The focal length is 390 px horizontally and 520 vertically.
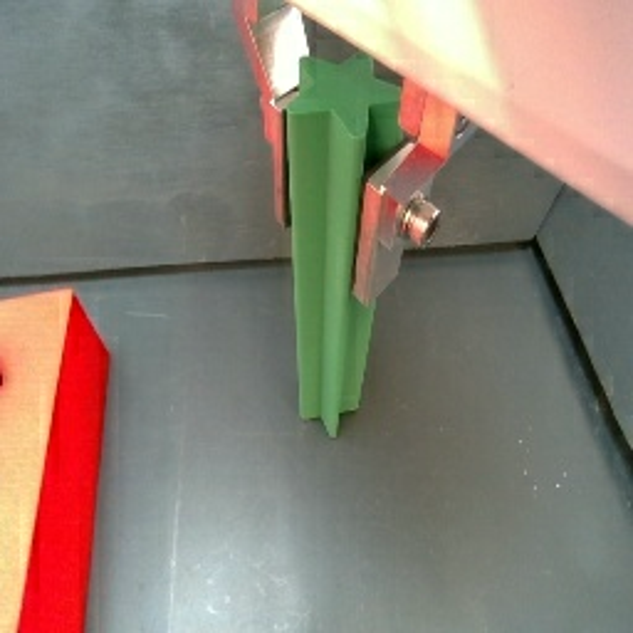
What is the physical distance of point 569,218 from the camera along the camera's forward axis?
269 millimetres

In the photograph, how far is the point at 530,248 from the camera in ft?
0.954

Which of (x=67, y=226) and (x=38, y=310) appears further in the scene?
(x=67, y=226)

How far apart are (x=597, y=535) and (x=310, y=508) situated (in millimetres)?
149

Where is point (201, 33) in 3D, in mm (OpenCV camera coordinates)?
(-70, -139, 249)

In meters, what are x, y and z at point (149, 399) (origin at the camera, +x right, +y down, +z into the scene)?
(-0.097, 0.036, 0.234)

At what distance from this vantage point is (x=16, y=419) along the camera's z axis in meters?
0.174

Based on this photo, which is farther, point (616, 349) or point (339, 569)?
point (616, 349)

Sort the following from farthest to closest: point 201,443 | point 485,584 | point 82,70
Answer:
point 82,70 → point 201,443 → point 485,584

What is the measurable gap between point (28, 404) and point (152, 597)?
90mm

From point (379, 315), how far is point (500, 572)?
130 mm

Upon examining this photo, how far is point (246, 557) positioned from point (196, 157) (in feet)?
0.624

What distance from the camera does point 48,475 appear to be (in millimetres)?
167

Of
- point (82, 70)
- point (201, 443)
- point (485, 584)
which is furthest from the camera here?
point (82, 70)

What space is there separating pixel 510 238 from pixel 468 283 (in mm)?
43

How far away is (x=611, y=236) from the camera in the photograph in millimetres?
246

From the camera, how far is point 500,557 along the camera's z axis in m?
0.194

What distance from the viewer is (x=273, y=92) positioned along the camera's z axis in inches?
4.96

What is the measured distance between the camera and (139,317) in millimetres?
262

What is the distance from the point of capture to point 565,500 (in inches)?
8.14

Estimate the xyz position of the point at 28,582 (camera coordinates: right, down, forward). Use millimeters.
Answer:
(-107, 75, 146)

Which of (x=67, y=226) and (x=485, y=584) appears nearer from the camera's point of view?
(x=485, y=584)

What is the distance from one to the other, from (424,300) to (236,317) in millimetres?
130
